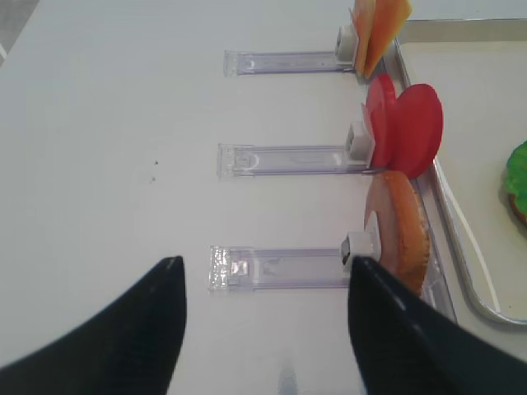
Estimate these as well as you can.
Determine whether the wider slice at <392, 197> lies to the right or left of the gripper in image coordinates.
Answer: Right
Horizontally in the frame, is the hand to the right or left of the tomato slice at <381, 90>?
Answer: Left
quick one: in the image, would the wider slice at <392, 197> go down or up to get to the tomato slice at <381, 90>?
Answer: Up
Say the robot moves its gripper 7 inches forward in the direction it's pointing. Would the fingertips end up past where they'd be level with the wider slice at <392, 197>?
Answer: Yes
